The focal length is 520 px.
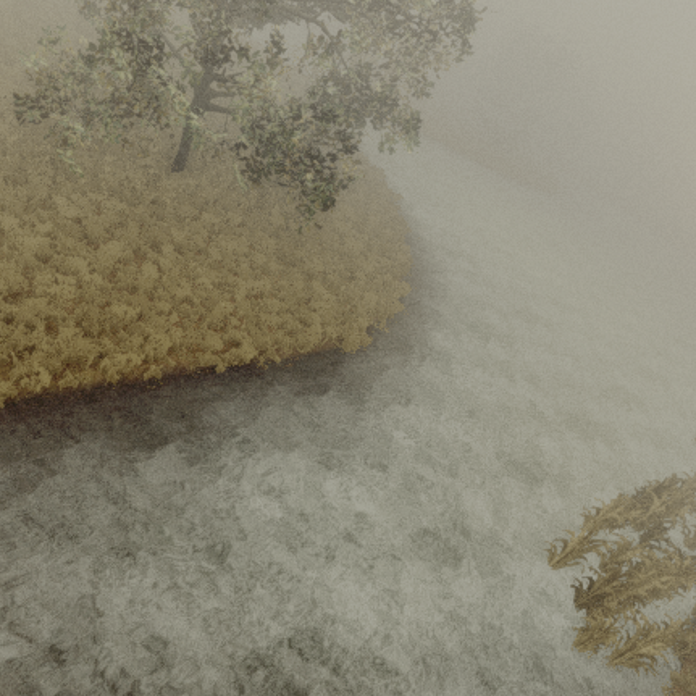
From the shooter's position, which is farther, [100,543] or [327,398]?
[327,398]

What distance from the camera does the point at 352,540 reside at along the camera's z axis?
38.1 feet

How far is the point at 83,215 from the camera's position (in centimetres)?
1371

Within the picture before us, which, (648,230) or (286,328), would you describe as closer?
(286,328)

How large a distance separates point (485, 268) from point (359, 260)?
36.8 ft

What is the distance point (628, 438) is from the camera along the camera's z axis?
865 inches

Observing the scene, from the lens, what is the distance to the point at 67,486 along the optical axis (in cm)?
902

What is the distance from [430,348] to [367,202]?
10263 millimetres

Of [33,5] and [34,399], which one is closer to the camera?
[34,399]

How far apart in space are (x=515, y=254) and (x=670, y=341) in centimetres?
1139

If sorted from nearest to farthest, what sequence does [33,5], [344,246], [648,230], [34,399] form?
[34,399] → [344,246] → [33,5] → [648,230]

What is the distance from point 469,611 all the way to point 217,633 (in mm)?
5615

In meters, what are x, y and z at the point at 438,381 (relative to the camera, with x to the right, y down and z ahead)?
(2.91, 1.01, 17.73)

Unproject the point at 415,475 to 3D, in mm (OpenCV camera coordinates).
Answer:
(1666, 3177, 14016)

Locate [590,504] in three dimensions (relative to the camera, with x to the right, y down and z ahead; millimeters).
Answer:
(7246, 4607, 17255)

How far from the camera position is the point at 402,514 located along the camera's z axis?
12874mm

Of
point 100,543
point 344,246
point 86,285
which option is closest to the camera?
point 100,543

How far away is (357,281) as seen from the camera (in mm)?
19438

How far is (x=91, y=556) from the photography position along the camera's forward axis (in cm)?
855

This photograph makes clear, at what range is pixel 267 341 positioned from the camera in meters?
14.0

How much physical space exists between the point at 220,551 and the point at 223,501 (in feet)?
3.26
